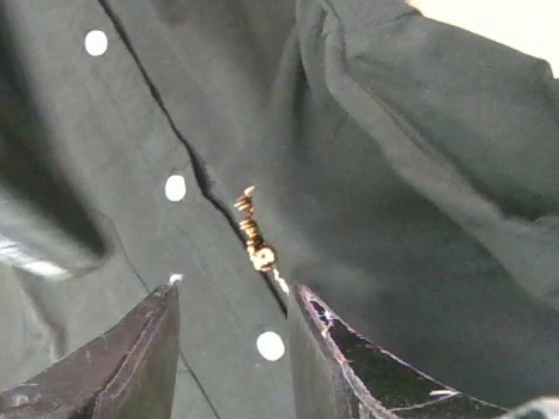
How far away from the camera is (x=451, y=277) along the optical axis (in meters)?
0.187

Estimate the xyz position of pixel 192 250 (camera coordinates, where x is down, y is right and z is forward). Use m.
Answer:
(0.019, -0.040, 0.250)

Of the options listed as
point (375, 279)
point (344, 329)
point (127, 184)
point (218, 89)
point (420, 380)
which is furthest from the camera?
point (127, 184)

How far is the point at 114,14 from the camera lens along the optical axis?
26.4 cm

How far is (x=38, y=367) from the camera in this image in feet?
1.064

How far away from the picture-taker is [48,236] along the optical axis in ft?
0.394

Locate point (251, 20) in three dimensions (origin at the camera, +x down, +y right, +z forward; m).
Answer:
(-0.073, -0.011, 0.217)

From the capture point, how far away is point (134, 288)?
0.897ft

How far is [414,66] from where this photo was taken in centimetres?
16.7

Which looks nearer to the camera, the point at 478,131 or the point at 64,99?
the point at 478,131

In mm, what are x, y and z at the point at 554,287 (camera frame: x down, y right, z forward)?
(23, 81, 168)

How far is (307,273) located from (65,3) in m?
0.194

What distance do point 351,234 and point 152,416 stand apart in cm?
11.6

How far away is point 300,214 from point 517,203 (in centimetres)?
7.2

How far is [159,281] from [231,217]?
0.055m

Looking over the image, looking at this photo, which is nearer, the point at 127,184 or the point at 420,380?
the point at 420,380

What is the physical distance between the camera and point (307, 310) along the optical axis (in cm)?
12.1

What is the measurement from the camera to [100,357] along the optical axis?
0.089 metres

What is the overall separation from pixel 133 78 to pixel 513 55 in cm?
16.7

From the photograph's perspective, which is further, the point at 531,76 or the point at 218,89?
the point at 218,89

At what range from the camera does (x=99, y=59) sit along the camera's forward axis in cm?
27.2

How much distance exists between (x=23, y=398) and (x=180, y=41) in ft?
0.645

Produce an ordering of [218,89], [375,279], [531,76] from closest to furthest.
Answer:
[531,76]
[375,279]
[218,89]
